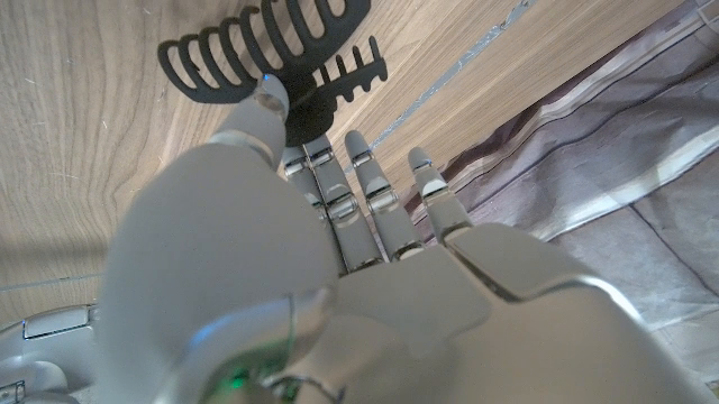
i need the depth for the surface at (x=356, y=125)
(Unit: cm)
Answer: I'd say 33.0cm.
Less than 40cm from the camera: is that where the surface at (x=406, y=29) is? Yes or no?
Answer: yes
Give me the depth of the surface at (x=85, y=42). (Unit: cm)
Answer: It's roughly 15.7cm from the lens.
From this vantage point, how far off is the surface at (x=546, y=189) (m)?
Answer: Roughly 0.439m from the viewpoint.
